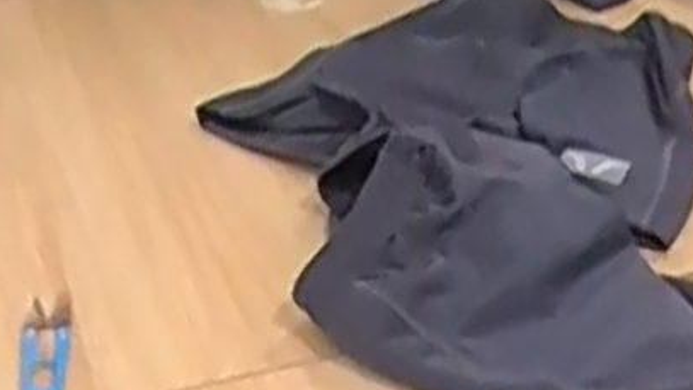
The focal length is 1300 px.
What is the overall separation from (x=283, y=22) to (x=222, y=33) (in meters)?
0.08

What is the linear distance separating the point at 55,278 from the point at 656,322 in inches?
15.98

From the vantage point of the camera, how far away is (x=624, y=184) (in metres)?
0.97

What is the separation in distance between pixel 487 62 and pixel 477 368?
0.41 metres

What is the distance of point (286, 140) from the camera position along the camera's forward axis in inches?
42.12

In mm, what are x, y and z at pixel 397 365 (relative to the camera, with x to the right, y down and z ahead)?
(32, 105, 800)

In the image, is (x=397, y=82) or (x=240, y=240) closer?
(x=240, y=240)

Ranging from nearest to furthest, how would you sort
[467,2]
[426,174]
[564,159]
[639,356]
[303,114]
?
[639,356] < [426,174] < [564,159] < [303,114] < [467,2]

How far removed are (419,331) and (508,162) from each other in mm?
187

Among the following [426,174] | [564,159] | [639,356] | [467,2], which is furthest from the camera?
[467,2]

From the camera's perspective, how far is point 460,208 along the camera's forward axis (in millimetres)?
859

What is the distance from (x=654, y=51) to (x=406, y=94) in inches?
9.11

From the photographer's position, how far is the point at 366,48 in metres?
1.20

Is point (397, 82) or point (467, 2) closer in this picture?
point (397, 82)

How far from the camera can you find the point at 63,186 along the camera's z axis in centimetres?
93.9

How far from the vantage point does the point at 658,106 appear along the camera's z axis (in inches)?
42.19

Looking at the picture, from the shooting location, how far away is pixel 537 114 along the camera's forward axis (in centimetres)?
105.7

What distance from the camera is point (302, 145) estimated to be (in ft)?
3.48

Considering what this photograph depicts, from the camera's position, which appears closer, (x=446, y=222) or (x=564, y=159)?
(x=446, y=222)

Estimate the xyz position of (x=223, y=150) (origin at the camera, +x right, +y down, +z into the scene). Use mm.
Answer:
(-101, -37, 1072)

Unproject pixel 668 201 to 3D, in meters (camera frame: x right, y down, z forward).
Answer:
(0.243, 0.005, 0.969)

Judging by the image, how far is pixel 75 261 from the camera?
908 millimetres

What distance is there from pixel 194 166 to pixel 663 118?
0.39 meters
